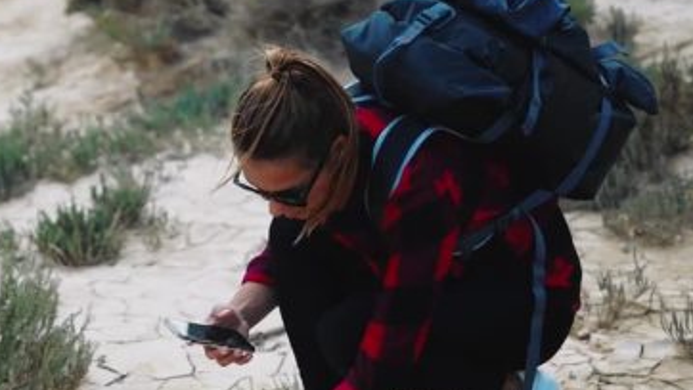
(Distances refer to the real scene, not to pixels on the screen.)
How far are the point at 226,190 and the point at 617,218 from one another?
1830mm

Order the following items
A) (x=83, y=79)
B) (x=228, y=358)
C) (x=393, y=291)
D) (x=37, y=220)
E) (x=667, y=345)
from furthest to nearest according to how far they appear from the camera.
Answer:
1. (x=83, y=79)
2. (x=37, y=220)
3. (x=667, y=345)
4. (x=228, y=358)
5. (x=393, y=291)

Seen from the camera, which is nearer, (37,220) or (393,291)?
(393,291)

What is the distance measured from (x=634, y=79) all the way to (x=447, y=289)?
55 cm

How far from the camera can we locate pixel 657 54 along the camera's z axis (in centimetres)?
591

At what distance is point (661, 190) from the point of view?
494 cm

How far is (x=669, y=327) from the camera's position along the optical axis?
12.4ft

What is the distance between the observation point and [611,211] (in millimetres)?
4870

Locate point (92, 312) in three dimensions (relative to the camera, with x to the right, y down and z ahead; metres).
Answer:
(-0.89, 0.41, 4.22)

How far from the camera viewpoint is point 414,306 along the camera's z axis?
2.18 metres

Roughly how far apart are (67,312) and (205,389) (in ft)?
2.78

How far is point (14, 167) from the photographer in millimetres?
5784

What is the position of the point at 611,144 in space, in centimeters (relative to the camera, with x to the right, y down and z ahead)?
(50, -9, 233)

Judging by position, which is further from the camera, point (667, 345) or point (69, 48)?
point (69, 48)

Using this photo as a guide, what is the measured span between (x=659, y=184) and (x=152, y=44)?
350 centimetres

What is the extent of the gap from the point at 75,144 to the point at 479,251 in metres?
4.06

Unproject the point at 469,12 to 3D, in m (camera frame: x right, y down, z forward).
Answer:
(0.23, -0.34, 2.33)

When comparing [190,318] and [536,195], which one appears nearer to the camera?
[536,195]

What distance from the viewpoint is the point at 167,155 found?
19.7ft

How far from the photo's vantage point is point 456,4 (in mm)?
2359

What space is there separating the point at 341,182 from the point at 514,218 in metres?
0.41

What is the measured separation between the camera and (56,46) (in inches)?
327

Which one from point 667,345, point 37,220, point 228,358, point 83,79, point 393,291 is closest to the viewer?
point 393,291
